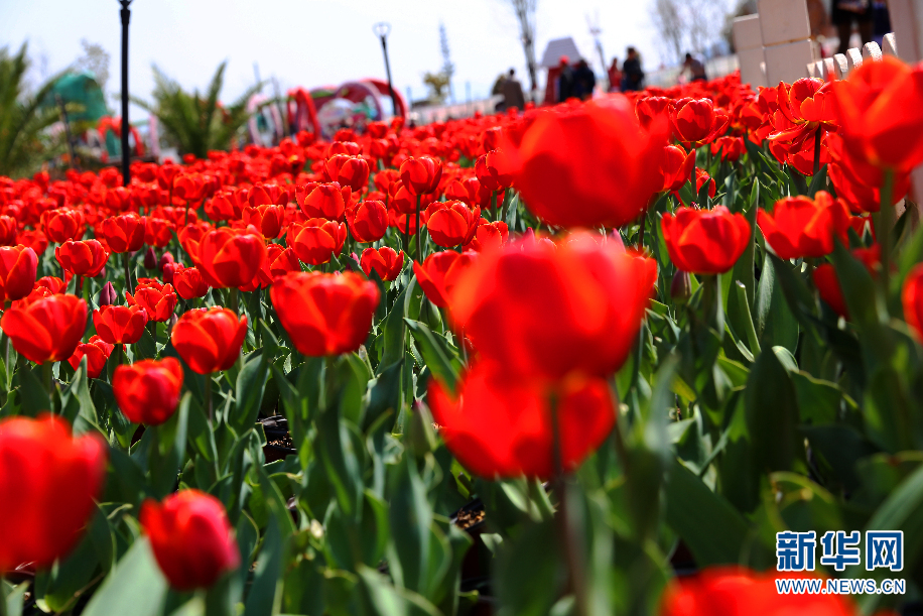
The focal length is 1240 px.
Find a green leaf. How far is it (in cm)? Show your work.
Pixel: (703, 518)
Edges: (669, 472), (736, 562)
Apparent size = sqrt((736 - 669)**2 + (562 - 472)**2) = 112 px
True size ~ 5.0 cm
Distance = focal length * true size / apparent size = 1240 * 5.0 / 112 = 55.4 cm
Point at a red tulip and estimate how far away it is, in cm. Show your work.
Pixel: (557, 298)
Edges: (452, 313), (646, 300)
Apparent size = sqrt((646 - 452)**2 + (313 - 300)**2) = 194 px
True size ~ 6.6 cm
Distance = focal length * true size / apparent size = 1240 * 6.6 / 194 = 42.2 cm
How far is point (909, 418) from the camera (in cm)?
52.7
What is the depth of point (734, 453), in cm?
61.7
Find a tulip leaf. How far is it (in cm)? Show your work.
Pixel: (436, 353)
Edges: (409, 319), (454, 387)
Apparent size = sqrt((454 - 409)**2 + (387 - 319)**2) = 82 px
True size ~ 4.8 cm
Distance = focal length * true size / apparent size = 1240 * 4.8 / 82 = 72.6 cm
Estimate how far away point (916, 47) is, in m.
0.72
